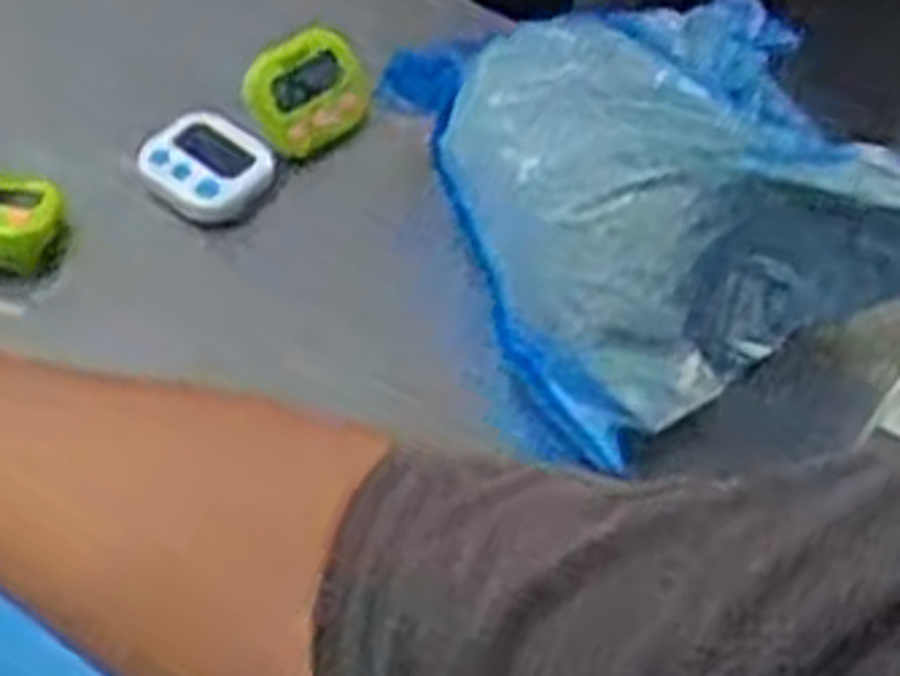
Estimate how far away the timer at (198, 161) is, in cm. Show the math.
Opposite edges: (161, 128), (255, 208)
Actual size ≈ 6.8 cm
Size in the image = √((255 - 161)² + (208 - 128)²) = 123 px
Focal length ≈ 1690 px
Depth = focal length × actual size / size in the image = 1690 × 6.8 / 123 = 93.4 cm
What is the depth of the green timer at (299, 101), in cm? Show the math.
Opposite edges: (256, 125), (363, 61)
Actual size ≈ 7.0 cm
Size in the image = √((363 - 256)² + (125 - 61)²) = 125 px
Depth = focal length × actual size / size in the image = 1690 × 7.0 / 125 = 94.6 cm
